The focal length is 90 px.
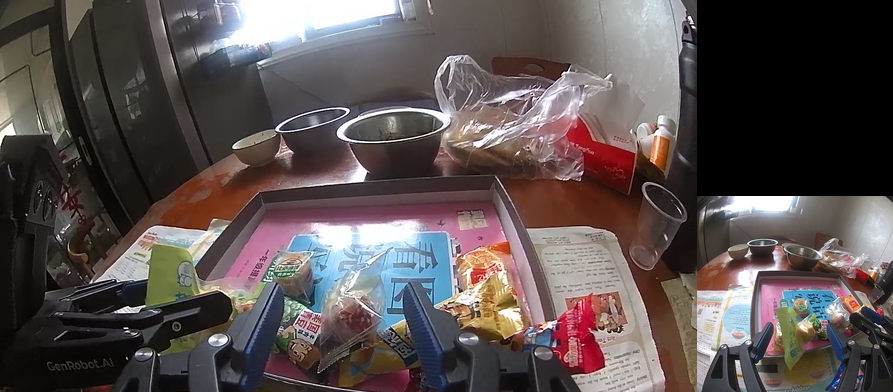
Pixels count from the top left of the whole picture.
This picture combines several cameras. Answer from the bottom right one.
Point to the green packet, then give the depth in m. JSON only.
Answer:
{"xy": [793, 336], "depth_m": 0.112}

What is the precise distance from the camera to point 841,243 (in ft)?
3.44

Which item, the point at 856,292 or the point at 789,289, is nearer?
the point at 789,289

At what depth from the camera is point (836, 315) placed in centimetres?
17.0

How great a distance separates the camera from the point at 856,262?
1.015 feet

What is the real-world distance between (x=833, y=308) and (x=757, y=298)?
0.571 feet

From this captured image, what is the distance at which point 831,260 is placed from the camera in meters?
0.38

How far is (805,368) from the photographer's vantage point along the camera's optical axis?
12.9cm

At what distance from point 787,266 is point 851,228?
1.14m

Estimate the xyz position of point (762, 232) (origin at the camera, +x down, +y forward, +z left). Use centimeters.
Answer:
(-80.3, 98.0, 43.9)

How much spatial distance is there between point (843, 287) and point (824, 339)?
233mm

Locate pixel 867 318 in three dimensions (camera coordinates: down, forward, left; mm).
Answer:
(47, 140, -146)

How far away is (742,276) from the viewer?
0.29 meters

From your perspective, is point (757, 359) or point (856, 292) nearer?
point (757, 359)

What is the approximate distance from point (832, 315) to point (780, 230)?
49.37 inches

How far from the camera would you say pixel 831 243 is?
321mm

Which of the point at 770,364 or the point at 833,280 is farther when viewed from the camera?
the point at 833,280

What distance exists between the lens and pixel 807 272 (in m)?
0.30
